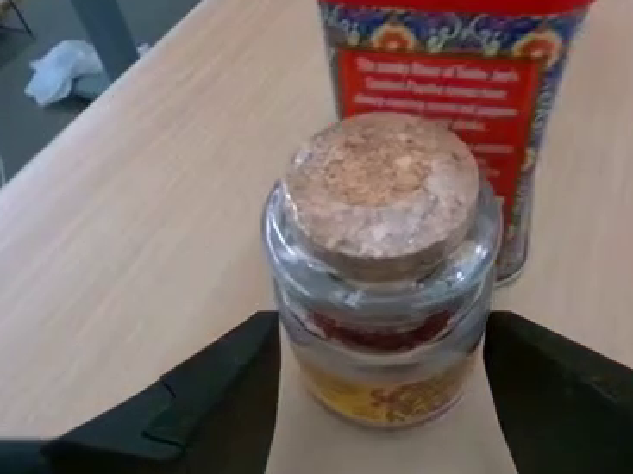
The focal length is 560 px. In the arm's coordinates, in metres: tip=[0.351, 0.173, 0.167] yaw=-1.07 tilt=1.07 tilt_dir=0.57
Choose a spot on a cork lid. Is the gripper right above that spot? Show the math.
Cork lid: at (385, 274)
Where the gripper would land: (371, 343)
Error right in the picture ≈ 0.003 m
Error up in the picture ≈ -0.004 m
Picture right, in the arm's axes = (cos(yaw), sin(yaw)) = (cos(-1.07), sin(-1.07)) = (0.480, -0.877)
Picture up, in the arm's axes = (-sin(yaw), cos(yaw)) = (0.877, 0.480)
Move = error right × picture right + error up × picture up = 0.003 × (0.480, -0.877) + (-0.004) × (0.877, 0.480) = (-0.002, -0.005) m
Target = tip + move = (0.351, 0.173) + (-0.002, -0.005) = (0.349, 0.168) m
Distance to move = √((-0.002)² + (-0.005)²) = 0.005 m
Lined up (within 0.02 m)? 0.005 < 0.02, so yes
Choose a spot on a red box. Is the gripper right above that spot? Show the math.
Red box: at (463, 69)
Where the gripper would land: (371, 343)
Error right in the picture ≈ 0.020 m
Error up in the picture ≈ 0.028 m
Picture right, in the arm's axes = (cos(yaw), sin(yaw)) = (cos(-1.07), sin(-1.07)) = (0.480, -0.877)
Picture up, in the arm's axes = (-sin(yaw), cos(yaw)) = (0.877, 0.480)
Move = error right × picture right + error up × picture up = 0.020 × (0.480, -0.877) + 0.028 × (0.877, 0.480) = (0.034, -0.004) m
Target = tip + move = (0.351, 0.173) + (0.034, -0.004) = (0.385, 0.169) m
Distance to move = √(0.034² + (-0.004)²) = 0.034 m
Lined up (within 0.02 m)? 0.034 ≥ 0.02, so no
